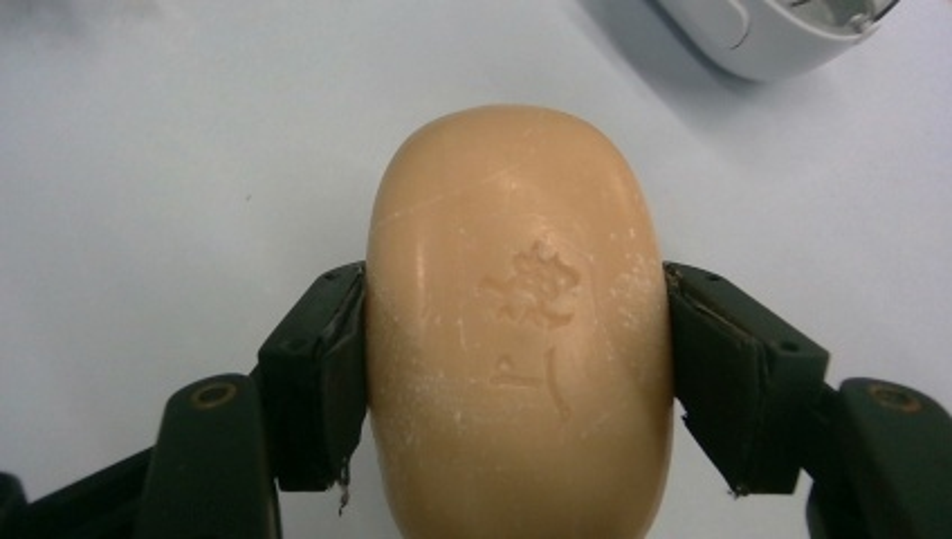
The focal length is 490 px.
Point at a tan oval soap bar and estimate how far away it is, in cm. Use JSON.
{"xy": [519, 342], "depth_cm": 7.5}
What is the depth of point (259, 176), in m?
0.192
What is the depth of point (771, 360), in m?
0.067
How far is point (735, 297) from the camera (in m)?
0.084
